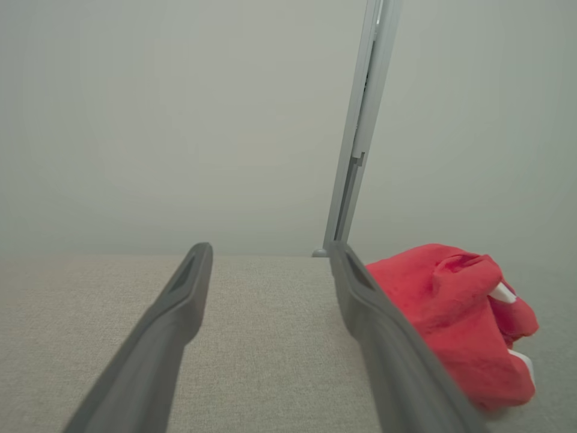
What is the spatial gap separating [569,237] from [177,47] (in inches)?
47.58

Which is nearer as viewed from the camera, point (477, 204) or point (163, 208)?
point (163, 208)

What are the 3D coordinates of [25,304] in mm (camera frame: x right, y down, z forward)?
(-278, 93, 290)

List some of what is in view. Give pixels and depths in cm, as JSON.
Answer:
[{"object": "garment", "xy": [455, 313], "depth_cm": 21.9}]

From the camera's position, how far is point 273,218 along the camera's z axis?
72.6cm

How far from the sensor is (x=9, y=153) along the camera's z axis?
55.1 centimetres

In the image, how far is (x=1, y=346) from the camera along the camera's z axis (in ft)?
0.767

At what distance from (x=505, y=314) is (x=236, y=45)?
599 millimetres

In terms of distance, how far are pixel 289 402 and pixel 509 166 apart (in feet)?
2.820

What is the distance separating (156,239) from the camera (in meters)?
0.682

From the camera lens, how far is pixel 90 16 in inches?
19.94

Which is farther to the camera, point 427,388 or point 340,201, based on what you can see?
point 340,201

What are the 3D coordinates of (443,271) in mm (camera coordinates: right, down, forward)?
(128, 46, 247)

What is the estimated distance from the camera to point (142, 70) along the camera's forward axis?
556mm

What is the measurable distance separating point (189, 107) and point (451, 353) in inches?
23.35

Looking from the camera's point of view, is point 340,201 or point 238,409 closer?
point 238,409

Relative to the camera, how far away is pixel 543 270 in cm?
54.1

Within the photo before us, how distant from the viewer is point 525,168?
803mm
